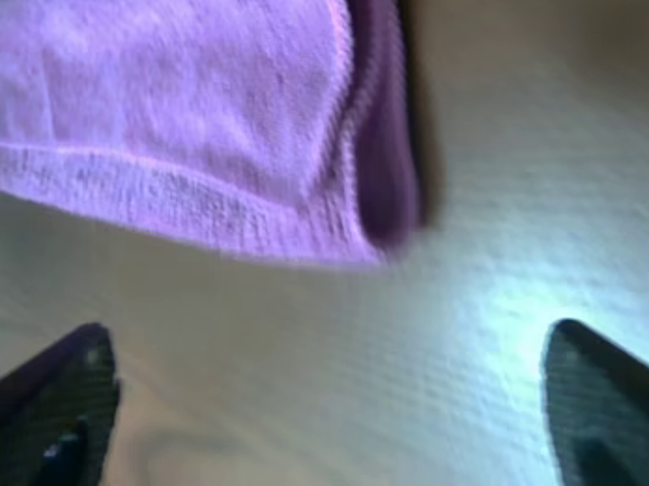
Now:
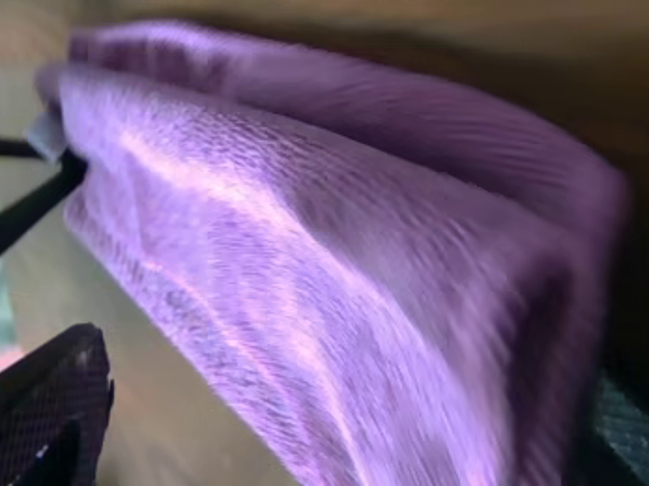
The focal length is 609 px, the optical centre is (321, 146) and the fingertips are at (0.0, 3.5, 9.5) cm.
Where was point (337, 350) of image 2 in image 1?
[238, 85]
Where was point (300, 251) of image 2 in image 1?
[201, 36]
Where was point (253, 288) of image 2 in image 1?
[159, 101]
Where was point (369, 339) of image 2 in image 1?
[260, 54]
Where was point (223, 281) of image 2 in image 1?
[131, 114]
